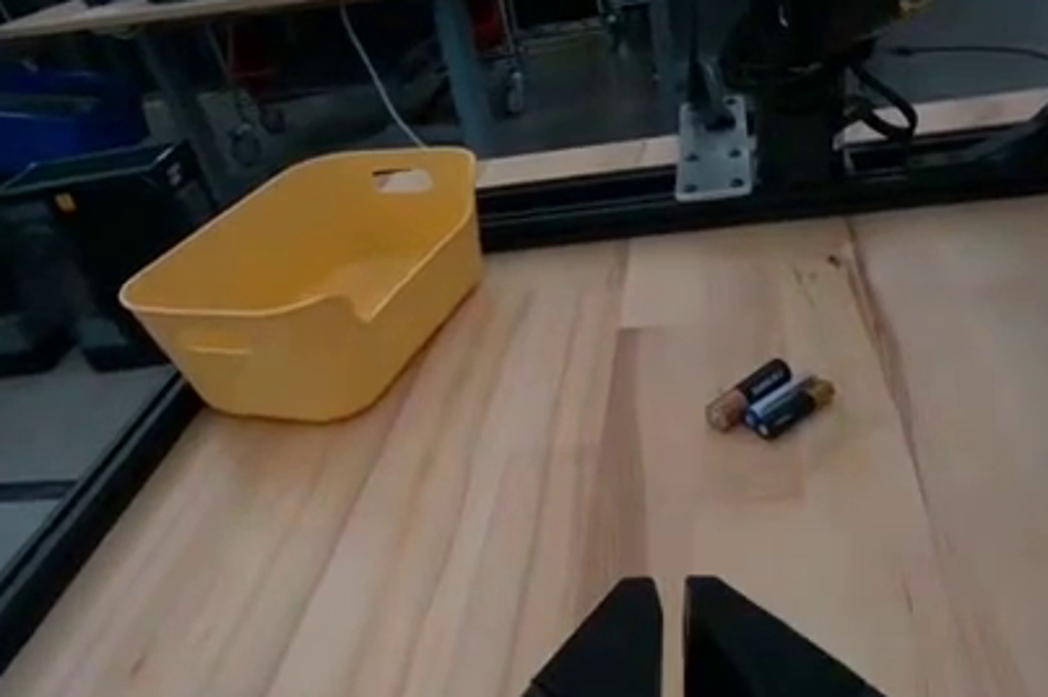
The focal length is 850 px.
Query: Which side of the frame should the arm head for if it wants to avoid the yellow tray located at (271,274): left or right? Return JSON.
Result: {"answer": "right"}
Query: Measured horizontally, which side edge of the photo is a longer distance from the yellow tray located at (271,274): left or right? Return JSON.
Result: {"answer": "right"}
